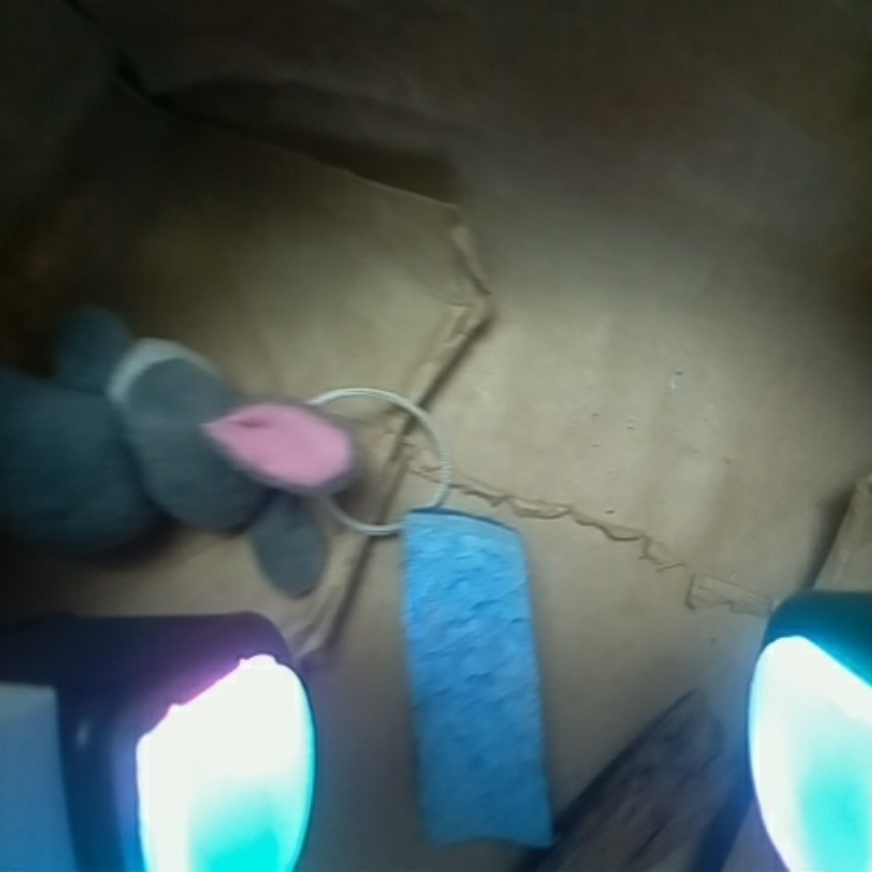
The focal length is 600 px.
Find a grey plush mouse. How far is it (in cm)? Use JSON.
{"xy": [148, 445], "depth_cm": 10.7}
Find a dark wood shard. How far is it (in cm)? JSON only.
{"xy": [645, 800], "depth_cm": 12.7}
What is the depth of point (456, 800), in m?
0.11
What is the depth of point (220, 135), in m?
0.14
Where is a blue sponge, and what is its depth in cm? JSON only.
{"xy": [475, 678], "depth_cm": 11.6}
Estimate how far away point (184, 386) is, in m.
0.11
